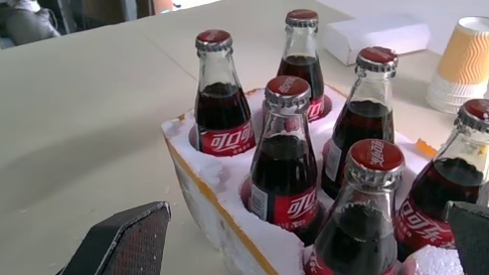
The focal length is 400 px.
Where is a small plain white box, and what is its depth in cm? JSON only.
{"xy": [374, 36], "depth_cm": 62.4}
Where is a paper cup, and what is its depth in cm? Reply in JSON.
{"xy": [467, 64], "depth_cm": 50.6}
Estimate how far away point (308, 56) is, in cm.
34.0
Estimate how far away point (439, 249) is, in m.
0.245
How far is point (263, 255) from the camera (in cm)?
24.1
